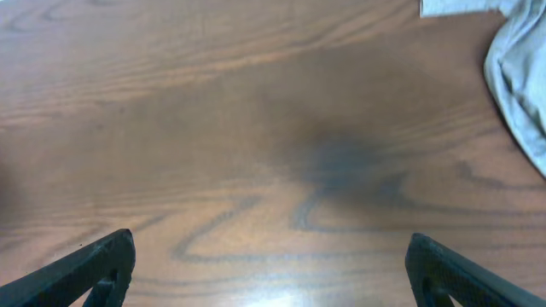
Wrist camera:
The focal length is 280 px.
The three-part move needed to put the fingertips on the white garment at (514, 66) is 244 millimeters to the right, 35 millimeters up and 217 millimeters forward.
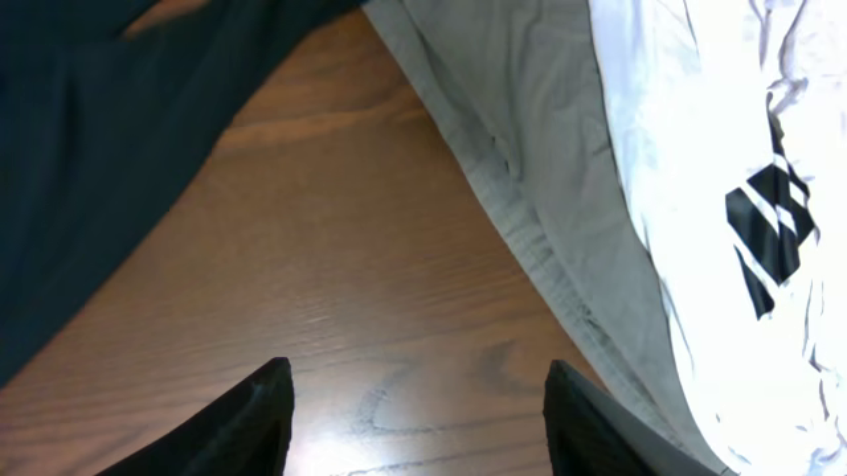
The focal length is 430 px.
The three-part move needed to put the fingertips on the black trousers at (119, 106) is 225 millimeters to the left, 28 millimeters up and 255 millimeters forward.
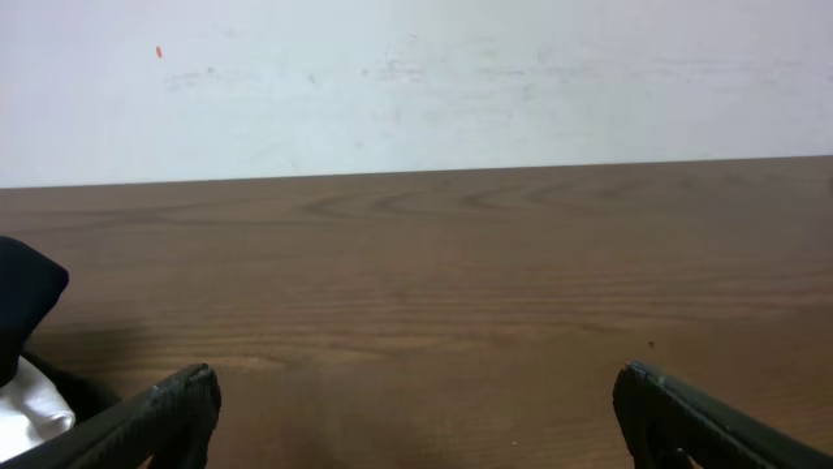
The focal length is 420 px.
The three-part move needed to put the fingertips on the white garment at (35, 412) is 176 millimeters to the left, 85 millimeters down and 65 millimeters forward.
